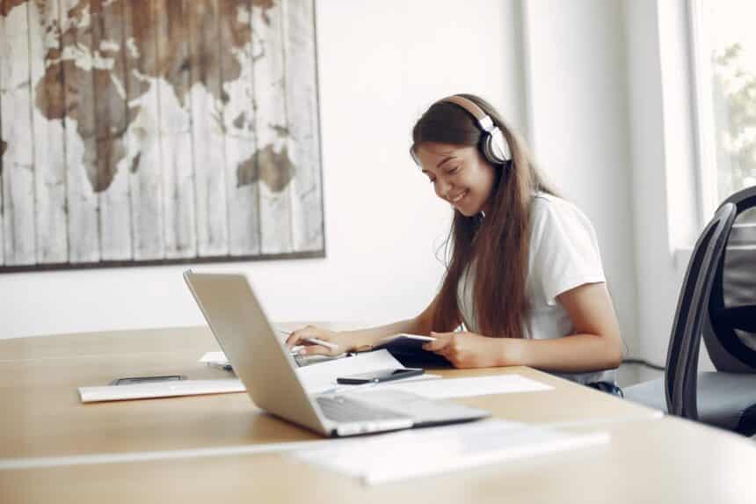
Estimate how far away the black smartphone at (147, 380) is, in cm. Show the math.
Opposite edges: (110, 382), (185, 377)
True span across the line of sight: about 12.9 cm
Apparent span = sqrt((185 - 110)^2 + (382 - 377)^2) = 75 px
Focal length: about 970 px
Depth = focal length * true span / apparent span = 970 * 12.9 / 75 = 166.8 cm
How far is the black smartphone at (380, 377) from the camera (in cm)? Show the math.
Opposite edges: (336, 382), (424, 371)
True span across the line of sight: about 13.3 cm
Apparent span = sqrt((424 - 336)^2 + (382 - 371)^2) = 89 px
Depth = focal length * true span / apparent span = 970 * 13.3 / 89 = 145.0 cm
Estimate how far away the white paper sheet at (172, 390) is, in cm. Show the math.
Opposite edges: (78, 395), (242, 383)
True span across the line of sight: about 25.1 cm
Apparent span = sqrt((242 - 78)^2 + (395 - 383)^2) = 164 px
Depth = focal length * true span / apparent span = 970 * 25.1 / 164 = 148.5 cm
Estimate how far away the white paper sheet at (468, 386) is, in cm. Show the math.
Opposite edges: (385, 388), (546, 383)
True span across the line of sight: about 22.4 cm
Apparent span = sqrt((546 - 385)^2 + (388 - 383)^2) = 161 px
Depth = focal length * true span / apparent span = 970 * 22.4 / 161 = 135.0 cm
